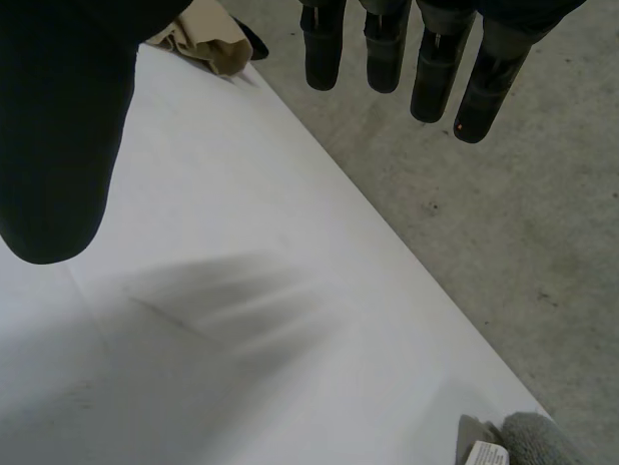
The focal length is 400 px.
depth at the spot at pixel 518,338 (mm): 586
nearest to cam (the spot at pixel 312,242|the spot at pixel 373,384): spot at pixel 373,384
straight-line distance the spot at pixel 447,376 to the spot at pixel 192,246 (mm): 293
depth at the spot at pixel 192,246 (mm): 263
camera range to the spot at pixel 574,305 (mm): 550
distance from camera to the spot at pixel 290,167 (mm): 509
